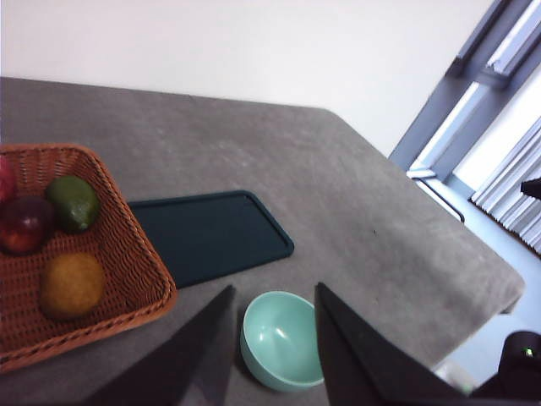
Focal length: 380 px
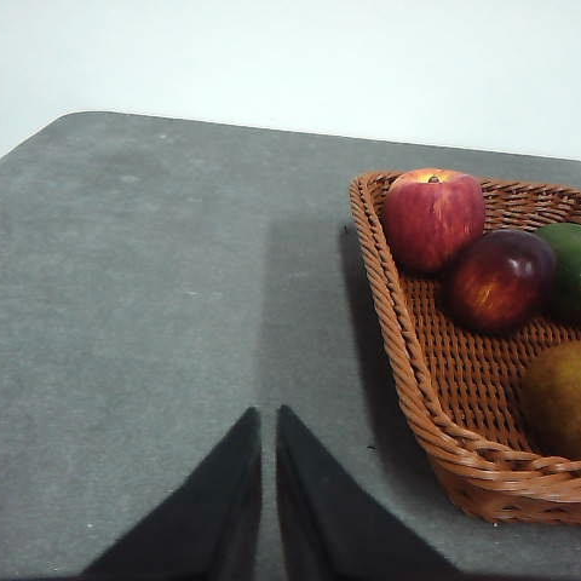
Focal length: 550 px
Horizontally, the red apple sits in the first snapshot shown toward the left.
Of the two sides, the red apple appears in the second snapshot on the right.
